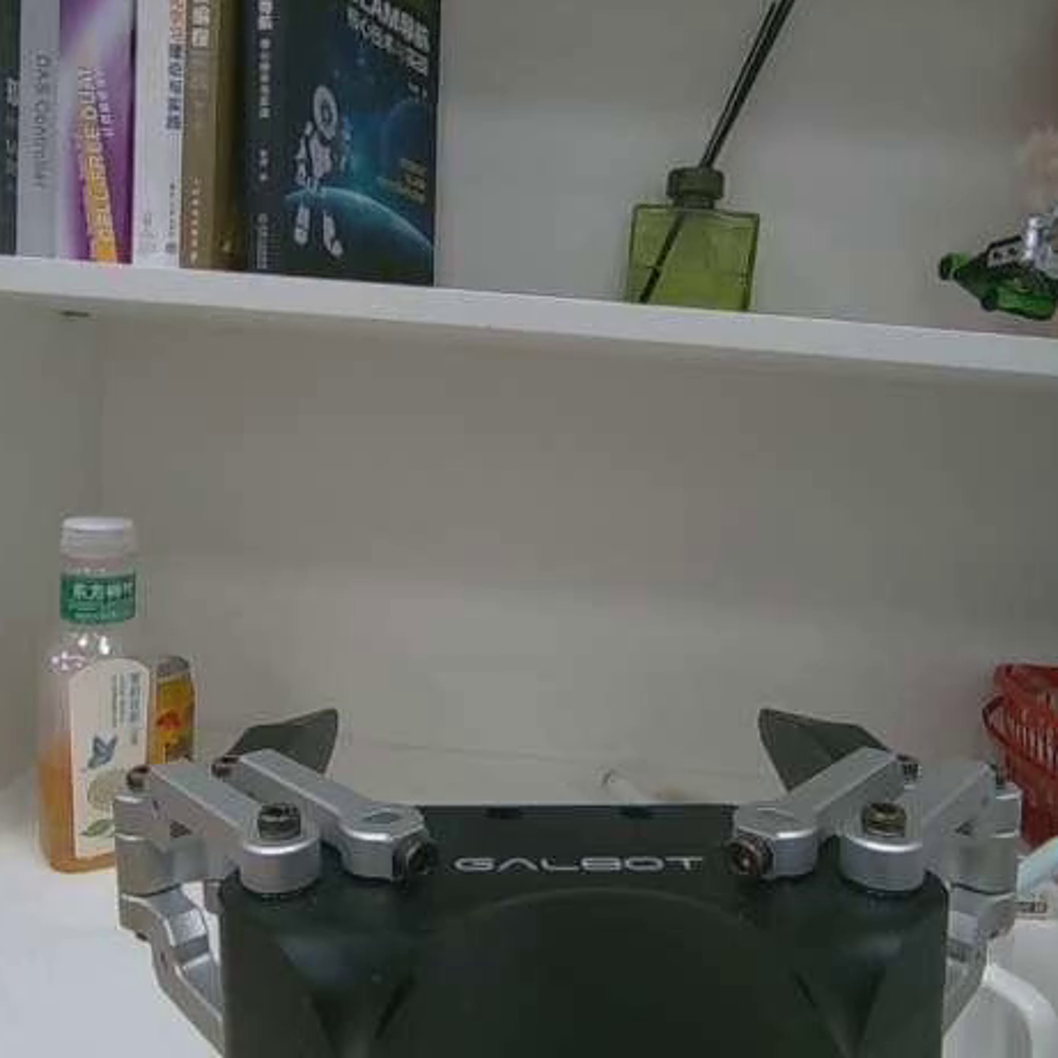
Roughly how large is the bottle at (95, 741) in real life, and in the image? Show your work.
True size: about 20.4 cm
Edges: (95, 517), (95, 868)
Size in pixels = 868 - 517 = 351 px
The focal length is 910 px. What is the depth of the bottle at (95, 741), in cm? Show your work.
Depth = focal length * true size / size in pixels = 910 * 20.4 / 351 = 52.9 cm
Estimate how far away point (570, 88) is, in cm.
65.9
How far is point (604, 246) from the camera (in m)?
0.677
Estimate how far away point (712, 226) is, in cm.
63.2
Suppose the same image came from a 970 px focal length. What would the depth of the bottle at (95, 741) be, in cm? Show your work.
Depth = focal length * true size / size in pixels = 970 * 20.4 / 351 = 56.4 cm
